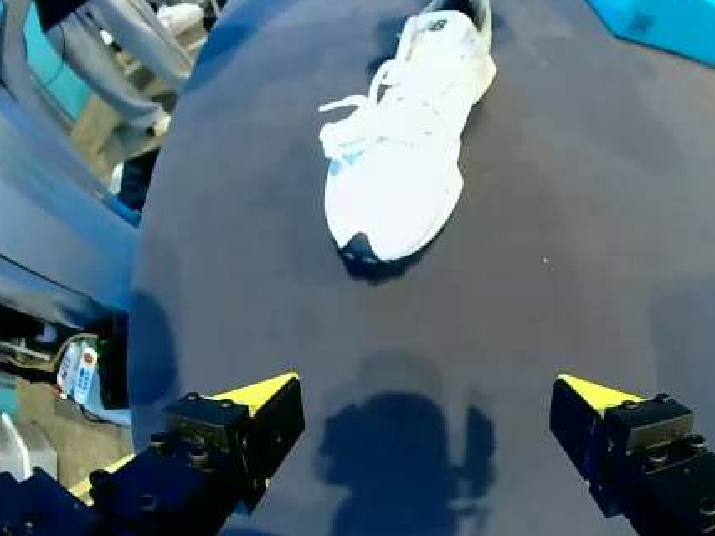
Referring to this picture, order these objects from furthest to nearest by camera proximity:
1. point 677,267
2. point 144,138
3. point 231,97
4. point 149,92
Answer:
point 149,92 > point 144,138 > point 231,97 > point 677,267

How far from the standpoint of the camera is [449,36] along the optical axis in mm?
253

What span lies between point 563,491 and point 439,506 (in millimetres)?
103

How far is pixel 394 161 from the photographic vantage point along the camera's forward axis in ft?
0.759

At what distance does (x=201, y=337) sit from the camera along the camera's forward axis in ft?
0.948

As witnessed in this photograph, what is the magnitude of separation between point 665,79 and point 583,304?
0.417 metres

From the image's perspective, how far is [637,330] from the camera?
0.236 meters

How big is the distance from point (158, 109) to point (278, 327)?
1617mm

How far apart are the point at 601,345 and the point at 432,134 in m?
0.223

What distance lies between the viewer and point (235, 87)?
1.245 feet

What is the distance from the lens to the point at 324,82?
14.19 inches

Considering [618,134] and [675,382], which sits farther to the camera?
[618,134]

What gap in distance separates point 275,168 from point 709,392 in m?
0.495

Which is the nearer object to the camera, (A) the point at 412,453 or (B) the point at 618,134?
(A) the point at 412,453

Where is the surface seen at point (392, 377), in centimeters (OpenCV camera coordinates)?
(2.5, 8.4, 25.9)

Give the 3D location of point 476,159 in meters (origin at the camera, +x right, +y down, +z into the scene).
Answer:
(0.109, -0.102, 0.305)

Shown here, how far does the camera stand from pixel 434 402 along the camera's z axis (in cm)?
24.9

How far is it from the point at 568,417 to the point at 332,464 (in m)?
0.208

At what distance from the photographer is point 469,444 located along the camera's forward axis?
23.5 centimetres

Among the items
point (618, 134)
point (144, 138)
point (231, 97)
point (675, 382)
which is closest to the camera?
point (675, 382)

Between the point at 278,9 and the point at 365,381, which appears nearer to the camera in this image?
the point at 365,381

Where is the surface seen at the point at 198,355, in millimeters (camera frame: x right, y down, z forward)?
(-144, 77, 284)

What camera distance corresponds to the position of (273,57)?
0.389 meters
